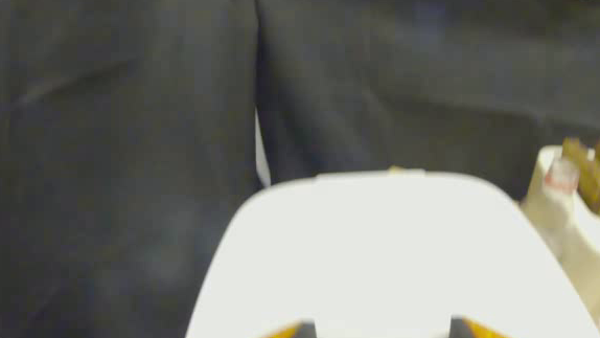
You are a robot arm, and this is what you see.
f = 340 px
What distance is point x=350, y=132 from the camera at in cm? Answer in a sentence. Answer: The camera sees point x=350, y=132 at a depth of 54.5 cm.
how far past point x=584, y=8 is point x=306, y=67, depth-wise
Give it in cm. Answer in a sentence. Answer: Measured from the camera, point x=306, y=67 sits behind point x=584, y=8 by 28.7 cm.
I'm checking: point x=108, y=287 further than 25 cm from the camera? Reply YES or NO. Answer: YES.
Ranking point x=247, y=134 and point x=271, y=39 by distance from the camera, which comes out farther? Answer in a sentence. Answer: Depth comparison of point x=247, y=134 and point x=271, y=39: the farther is point x=247, y=134.
